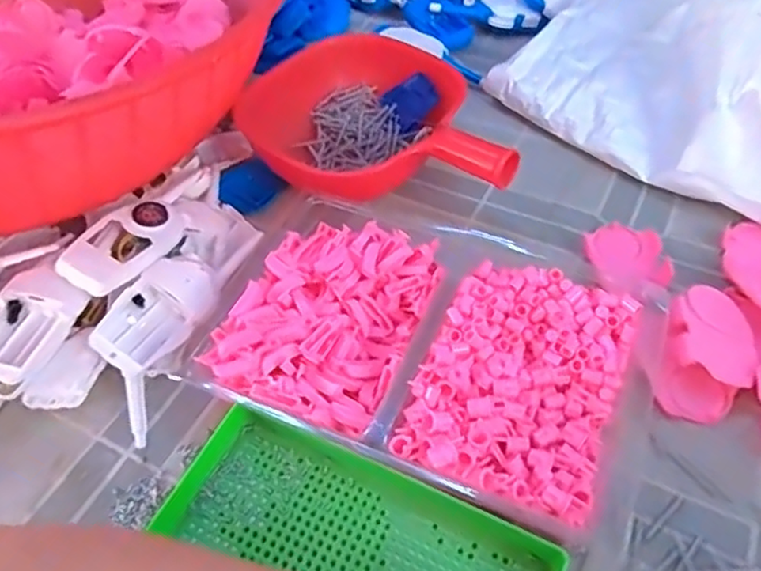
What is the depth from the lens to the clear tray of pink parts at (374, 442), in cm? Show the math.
Edge pixels: (226, 282), (643, 462)
Real span parallel to the image plane ≈ 34.7 cm
Apparent span = √((643 − 226)² + (462 − 282)²) = 454 px
Focal length ≈ 620 px
Depth = focal length × real span ÷ apparent span = 620 × 34.7 ÷ 454 = 47.4 cm
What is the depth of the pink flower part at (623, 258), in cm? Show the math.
Edge pixels: (583, 244), (672, 262)
Real span parallel to the image plane ≈ 8.2 cm
Apparent span = √((672 − 583)² + (262 − 244)²) = 91 px
Depth = focal length × real span ÷ apparent span = 620 × 8.2 ÷ 91 = 55.9 cm
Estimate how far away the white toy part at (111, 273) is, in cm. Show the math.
Edge pixels: (71, 284), (176, 207)
Real span parallel to the image plane ≈ 10.9 cm
Apparent span = √((176 − 71)² + (284 − 207)²) = 130 px
Depth = focal length × real span ÷ apparent span = 620 × 10.9 ÷ 130 = 52.0 cm
